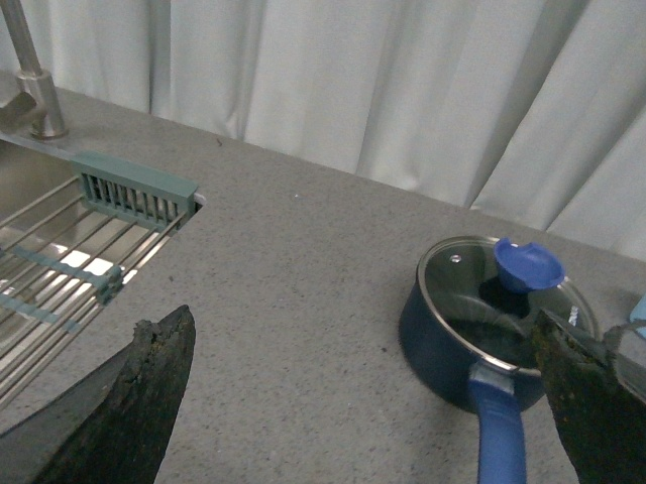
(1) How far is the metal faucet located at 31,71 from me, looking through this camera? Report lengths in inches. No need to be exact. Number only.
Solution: 23
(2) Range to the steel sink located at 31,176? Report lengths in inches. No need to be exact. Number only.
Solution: 23
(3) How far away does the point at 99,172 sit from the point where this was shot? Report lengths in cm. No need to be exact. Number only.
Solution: 57
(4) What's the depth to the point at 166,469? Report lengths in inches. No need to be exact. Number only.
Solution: 12
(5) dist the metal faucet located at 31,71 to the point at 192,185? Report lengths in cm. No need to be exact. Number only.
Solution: 28
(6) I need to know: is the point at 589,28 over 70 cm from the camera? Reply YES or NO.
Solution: NO
